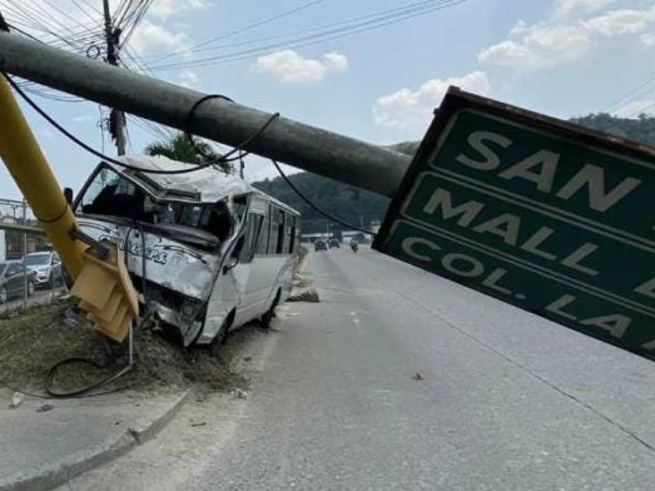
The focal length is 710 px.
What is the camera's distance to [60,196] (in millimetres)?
6877

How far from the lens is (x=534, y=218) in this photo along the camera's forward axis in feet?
7.87

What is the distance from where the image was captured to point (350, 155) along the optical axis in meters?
3.06

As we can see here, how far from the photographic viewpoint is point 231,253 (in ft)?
30.5

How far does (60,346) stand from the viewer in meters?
8.54

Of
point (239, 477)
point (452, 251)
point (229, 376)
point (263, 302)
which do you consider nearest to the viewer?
point (452, 251)

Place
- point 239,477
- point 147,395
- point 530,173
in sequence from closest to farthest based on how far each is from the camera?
point 530,173, point 239,477, point 147,395

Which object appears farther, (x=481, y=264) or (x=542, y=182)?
(x=481, y=264)

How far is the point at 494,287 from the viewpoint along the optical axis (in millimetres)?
2804

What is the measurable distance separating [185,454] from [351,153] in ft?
12.7

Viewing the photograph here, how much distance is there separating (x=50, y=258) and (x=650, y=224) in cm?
2517

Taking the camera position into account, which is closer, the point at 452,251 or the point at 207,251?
the point at 452,251

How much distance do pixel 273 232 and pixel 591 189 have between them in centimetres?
1063

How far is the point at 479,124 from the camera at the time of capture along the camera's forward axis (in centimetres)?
224

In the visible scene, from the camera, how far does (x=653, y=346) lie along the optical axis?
2654 mm

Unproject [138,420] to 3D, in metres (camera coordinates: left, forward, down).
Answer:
(1.73, 6.53, 1.60)

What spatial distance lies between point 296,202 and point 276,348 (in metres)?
8.07

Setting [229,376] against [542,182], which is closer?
[542,182]

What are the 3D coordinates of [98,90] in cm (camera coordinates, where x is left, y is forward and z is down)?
(122, 381, -82)

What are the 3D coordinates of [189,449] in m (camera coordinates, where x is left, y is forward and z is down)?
(1.19, 6.14, 1.76)

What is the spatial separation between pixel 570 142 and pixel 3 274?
1825cm

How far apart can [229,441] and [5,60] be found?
366cm

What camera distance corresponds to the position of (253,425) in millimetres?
6895
